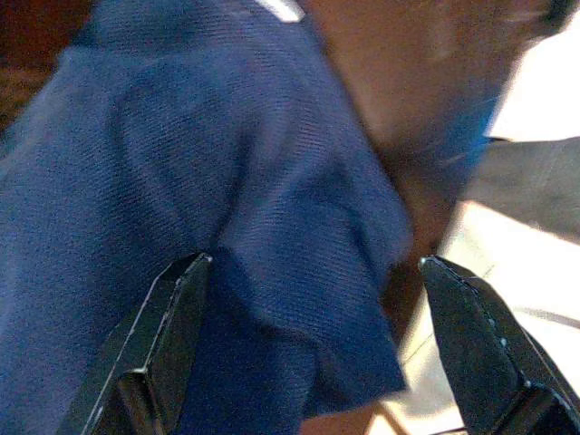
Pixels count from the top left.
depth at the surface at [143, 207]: 3.9 in
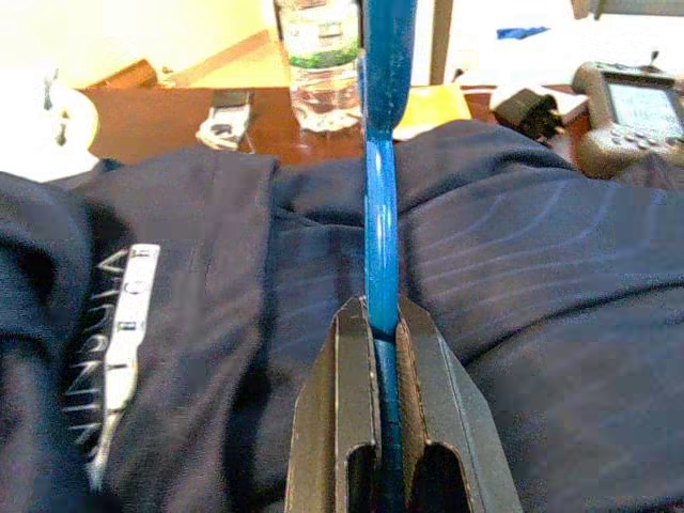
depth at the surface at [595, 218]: 7.7 in
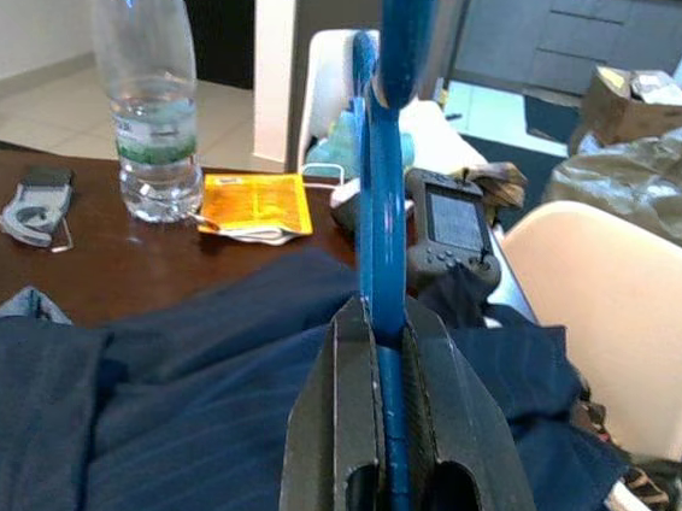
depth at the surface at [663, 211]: 50.9 in
